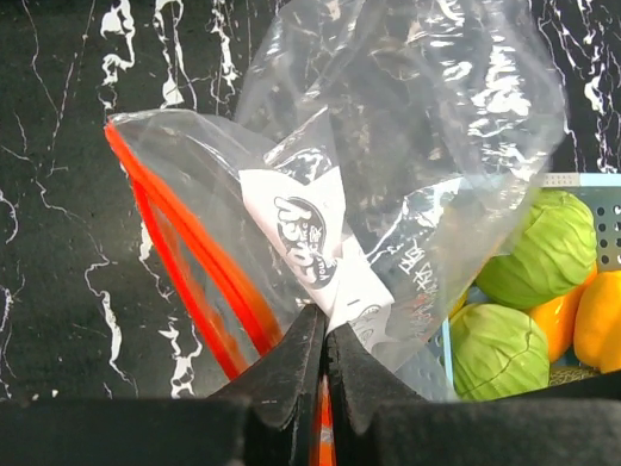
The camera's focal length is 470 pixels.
please estimate depth for the point at (31, 262)
Answer in millimetres. Return JSON. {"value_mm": 314}
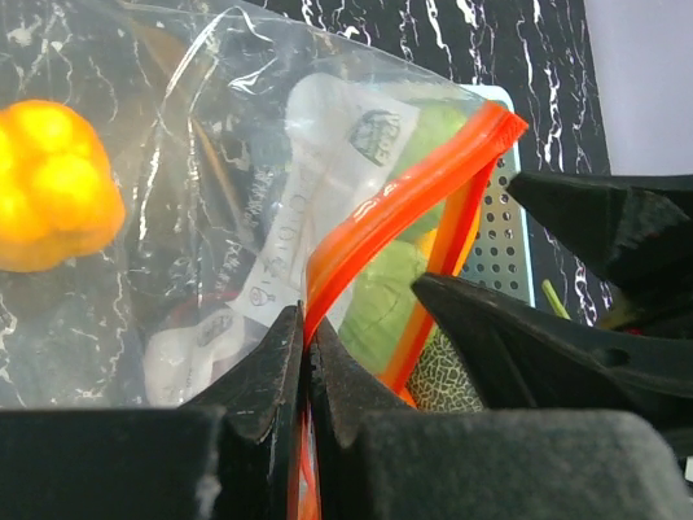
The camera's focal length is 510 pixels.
please estimate depth for the point at (571, 276)
Answer in millimetres. Return JSON. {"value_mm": 634}
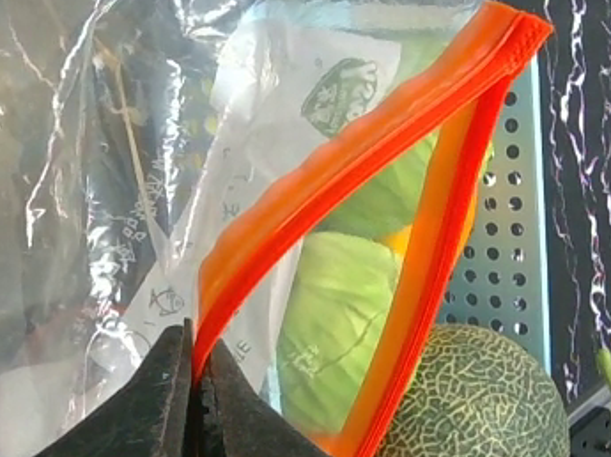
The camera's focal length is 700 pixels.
please estimate depth for the point at (608, 156)
Answer in millimetres. Return JSON. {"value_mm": 649}
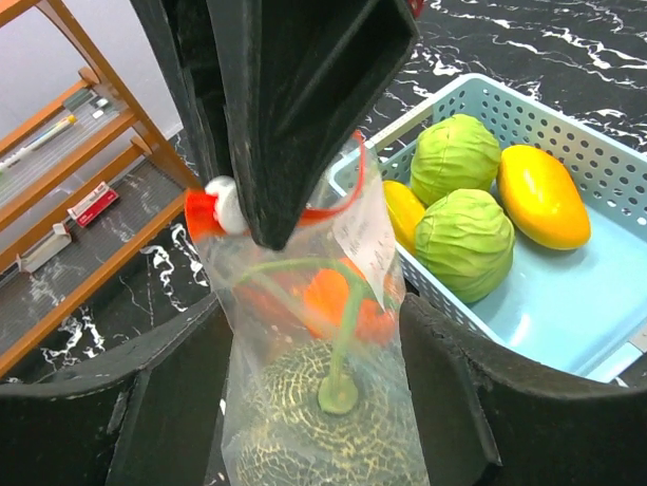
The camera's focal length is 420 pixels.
please estimate depth for the point at (236, 18)
Answer in millimetres. Return JSON. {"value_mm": 89}
